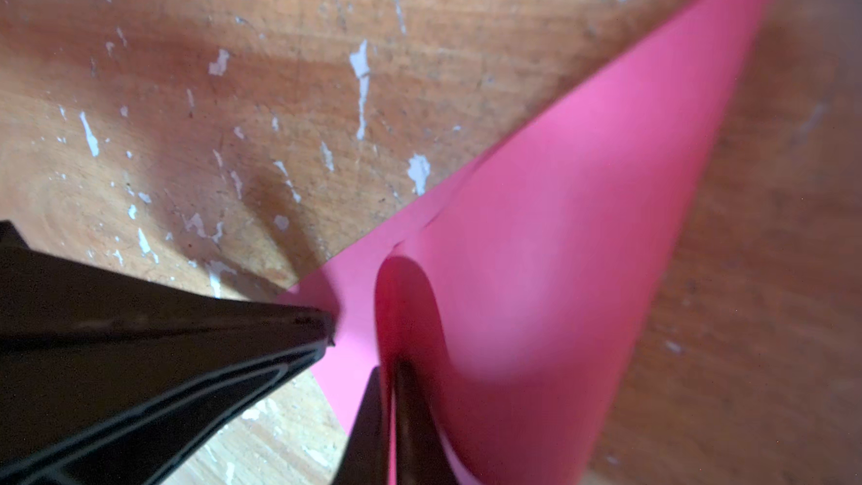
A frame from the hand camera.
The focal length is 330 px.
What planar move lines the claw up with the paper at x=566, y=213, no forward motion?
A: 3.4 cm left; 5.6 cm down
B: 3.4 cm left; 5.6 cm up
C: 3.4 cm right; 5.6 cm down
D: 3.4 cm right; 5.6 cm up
D
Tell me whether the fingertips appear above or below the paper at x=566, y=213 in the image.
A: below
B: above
A
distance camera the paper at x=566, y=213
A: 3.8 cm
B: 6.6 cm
B
